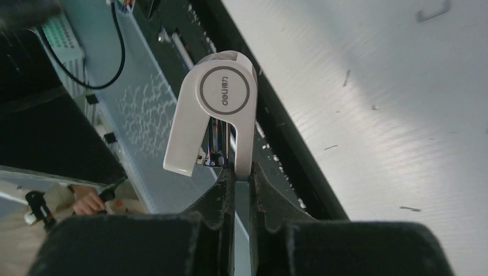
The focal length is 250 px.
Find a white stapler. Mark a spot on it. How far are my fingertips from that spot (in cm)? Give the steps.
Where the fingertips would meet: at (243, 166), depth ≈ 14.9 cm
White stapler: at (217, 97), depth ≈ 10.5 cm
Ahead = object depth - fingertip depth = 10.5 - 14.9 = -4.4 cm
Right of the fingertips ≈ -1.0 cm
Down from the fingertips ≈ -3.4 cm
Straight-line distance = √(ahead² + right² + down²) = √((-4.4)² + (-1.0)² + (-3.4)²) = 5.6 cm
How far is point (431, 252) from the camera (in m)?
0.032
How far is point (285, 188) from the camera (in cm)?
25.9
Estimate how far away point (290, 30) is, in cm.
19.9
